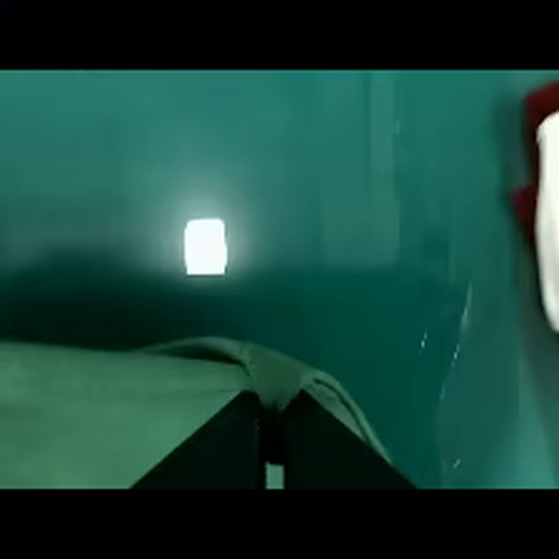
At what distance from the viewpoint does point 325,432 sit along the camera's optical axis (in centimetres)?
13.0

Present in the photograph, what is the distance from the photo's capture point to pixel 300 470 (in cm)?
11.8

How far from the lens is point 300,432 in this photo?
0.439ft

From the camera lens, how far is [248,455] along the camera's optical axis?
0.117 meters

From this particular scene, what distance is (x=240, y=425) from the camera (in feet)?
0.435

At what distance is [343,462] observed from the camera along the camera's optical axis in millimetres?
115

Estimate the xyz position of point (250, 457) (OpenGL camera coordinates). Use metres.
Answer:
(0.002, -0.030, -0.117)

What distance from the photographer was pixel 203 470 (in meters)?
0.110

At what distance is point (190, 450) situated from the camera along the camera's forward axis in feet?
0.390

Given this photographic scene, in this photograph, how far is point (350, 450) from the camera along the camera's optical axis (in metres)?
0.121
